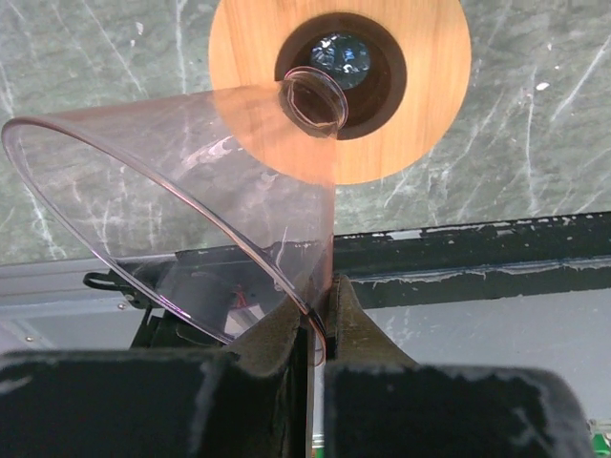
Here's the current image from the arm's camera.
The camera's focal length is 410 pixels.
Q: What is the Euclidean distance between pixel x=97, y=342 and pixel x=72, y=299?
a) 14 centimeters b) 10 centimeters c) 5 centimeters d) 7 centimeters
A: b)
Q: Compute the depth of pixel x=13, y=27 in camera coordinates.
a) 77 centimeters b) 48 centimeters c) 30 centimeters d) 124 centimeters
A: c)
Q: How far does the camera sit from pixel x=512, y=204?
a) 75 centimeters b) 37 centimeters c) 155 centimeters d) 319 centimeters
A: b)
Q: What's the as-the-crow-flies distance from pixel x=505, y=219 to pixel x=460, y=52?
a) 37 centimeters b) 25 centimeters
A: b)
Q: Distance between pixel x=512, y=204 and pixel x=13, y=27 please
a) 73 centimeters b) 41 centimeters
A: b)
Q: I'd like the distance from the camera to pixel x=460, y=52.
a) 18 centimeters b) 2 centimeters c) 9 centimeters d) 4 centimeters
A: a)
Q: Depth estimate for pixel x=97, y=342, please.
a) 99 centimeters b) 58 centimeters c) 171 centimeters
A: b)
